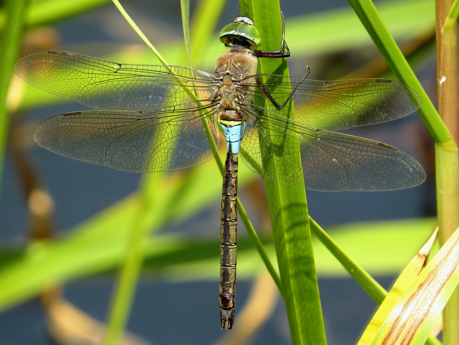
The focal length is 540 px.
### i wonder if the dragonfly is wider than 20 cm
nope

